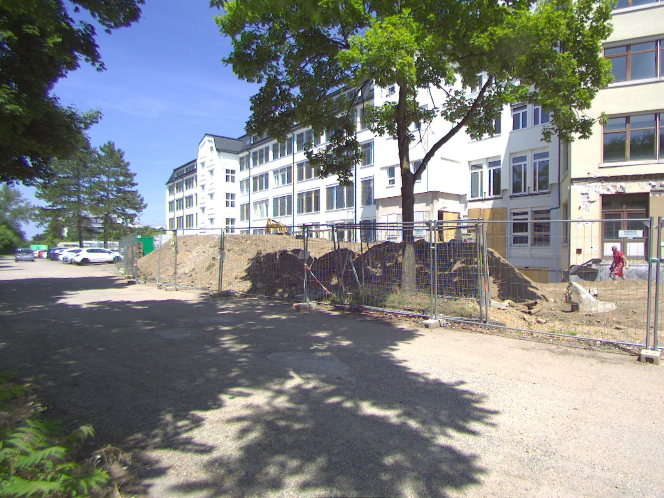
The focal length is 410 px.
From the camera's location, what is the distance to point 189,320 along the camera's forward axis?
813 cm

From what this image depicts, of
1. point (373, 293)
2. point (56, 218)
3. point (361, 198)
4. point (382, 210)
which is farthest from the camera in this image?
point (56, 218)

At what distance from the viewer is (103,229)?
62328 mm

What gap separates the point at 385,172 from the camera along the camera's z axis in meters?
37.1

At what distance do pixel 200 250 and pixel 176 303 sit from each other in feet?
29.6

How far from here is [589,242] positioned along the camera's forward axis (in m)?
22.1

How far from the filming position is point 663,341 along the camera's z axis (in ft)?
20.8

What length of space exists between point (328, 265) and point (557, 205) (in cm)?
2143

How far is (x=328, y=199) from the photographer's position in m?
50.0

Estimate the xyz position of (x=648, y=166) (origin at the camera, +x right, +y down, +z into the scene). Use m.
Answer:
(16.91, -4.23, 20.86)

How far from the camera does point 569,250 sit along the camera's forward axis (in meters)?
22.5

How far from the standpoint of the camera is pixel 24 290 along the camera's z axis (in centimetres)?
1309

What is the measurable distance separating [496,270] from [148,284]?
477 inches

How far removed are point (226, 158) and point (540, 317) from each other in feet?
219

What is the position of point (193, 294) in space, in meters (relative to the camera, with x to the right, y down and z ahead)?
(-3.93, 1.26, 11.94)

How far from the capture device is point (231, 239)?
774 inches

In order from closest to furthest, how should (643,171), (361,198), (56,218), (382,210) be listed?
(643,171) → (382,210) → (361,198) → (56,218)

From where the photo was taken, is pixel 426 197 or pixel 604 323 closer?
pixel 604 323

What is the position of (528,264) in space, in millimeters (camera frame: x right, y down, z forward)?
(14771, 1150, 29788)

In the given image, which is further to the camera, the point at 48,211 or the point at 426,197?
the point at 48,211

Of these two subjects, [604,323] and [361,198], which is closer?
[604,323]

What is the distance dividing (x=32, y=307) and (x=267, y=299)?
520 cm

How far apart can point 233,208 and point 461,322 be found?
65.6m
